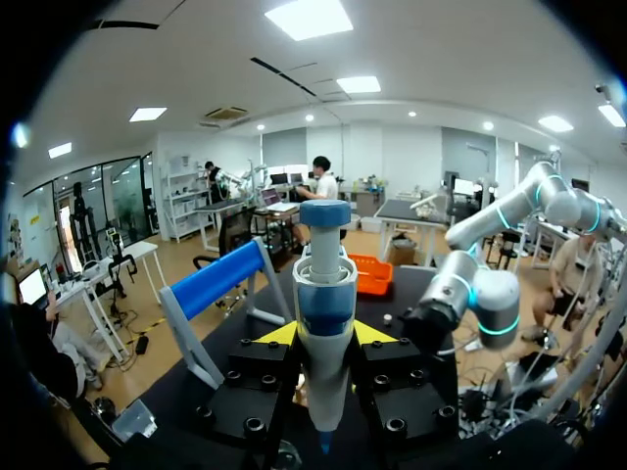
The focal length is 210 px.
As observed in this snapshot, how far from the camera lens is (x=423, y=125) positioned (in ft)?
14.05

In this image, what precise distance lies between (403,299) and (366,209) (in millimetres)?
3509

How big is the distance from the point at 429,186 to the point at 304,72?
4.11 meters

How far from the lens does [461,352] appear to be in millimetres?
1160

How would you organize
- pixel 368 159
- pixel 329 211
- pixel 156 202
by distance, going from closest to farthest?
pixel 329 211, pixel 156 202, pixel 368 159

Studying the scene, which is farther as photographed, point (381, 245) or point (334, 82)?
point (334, 82)

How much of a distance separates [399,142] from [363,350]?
5648 millimetres

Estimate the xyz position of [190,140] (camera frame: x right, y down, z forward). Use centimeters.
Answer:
(-324.1, -254.6, 388.4)

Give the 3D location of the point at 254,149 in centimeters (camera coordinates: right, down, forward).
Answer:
(-223.3, -309.8, 603.8)

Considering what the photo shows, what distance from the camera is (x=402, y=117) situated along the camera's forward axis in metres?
4.01

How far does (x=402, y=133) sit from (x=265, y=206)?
4.20 m

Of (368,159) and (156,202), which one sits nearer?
(156,202)

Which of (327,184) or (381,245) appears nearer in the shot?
(381,245)

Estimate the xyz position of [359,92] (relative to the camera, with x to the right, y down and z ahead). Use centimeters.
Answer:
(63.9, -266.9, 291.2)

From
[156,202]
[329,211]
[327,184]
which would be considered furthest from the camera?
[156,202]

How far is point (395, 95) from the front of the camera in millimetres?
2871

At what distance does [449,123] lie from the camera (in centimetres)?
374.1

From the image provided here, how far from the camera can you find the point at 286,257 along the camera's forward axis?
294.8 centimetres

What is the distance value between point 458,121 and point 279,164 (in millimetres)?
5192

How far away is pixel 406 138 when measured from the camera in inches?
179.56

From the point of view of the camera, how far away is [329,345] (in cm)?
8.9

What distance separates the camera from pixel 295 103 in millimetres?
3440

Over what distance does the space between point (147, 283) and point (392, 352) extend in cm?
331.8
